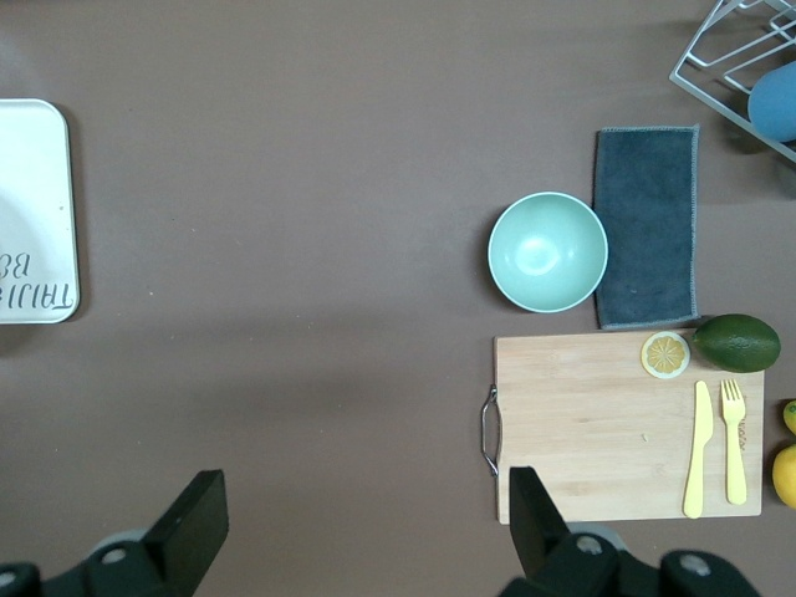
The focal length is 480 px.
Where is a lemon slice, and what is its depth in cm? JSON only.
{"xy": [664, 351], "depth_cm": 57.8}
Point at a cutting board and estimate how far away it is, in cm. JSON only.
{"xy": [603, 429], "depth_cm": 58.8}
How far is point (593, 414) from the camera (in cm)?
58.7
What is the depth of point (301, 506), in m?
0.608
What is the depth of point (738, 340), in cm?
52.2
